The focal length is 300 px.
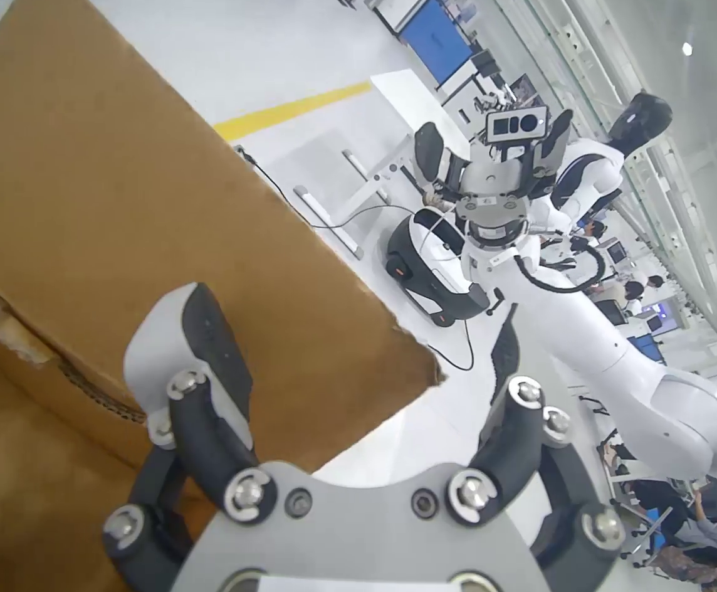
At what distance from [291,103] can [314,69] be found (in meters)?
0.784

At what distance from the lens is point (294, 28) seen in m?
2.509

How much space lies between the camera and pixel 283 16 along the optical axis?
244.9 centimetres

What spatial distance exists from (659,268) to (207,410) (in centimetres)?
862.7

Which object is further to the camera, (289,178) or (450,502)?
(289,178)

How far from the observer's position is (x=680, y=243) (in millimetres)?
5860

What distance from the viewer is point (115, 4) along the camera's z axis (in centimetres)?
122.7

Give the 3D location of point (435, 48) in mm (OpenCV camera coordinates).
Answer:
(1464, -4770, 5507)

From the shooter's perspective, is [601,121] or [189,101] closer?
[189,101]

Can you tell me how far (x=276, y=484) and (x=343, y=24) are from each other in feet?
16.363

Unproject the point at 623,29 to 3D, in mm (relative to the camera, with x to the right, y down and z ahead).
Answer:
(4782, -4838, 4657)

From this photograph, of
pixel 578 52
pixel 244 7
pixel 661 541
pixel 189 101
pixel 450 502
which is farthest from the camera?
pixel 578 52

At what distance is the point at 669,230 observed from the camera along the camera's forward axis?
5863 mm

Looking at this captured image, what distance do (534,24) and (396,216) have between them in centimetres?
610.6

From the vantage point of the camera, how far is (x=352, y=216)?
1.764 meters

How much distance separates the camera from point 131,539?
2.46 inches

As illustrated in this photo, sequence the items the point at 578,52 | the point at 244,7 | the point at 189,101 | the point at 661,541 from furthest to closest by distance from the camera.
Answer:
the point at 578,52, the point at 661,541, the point at 244,7, the point at 189,101

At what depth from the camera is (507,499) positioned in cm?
6.2

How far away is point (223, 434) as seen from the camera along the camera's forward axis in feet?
0.232

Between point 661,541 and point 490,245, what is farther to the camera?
point 661,541

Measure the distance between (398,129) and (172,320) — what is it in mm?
3536

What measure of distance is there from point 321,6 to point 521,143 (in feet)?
14.594

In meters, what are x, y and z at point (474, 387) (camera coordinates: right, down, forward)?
(0.750, 0.593, 1.930)
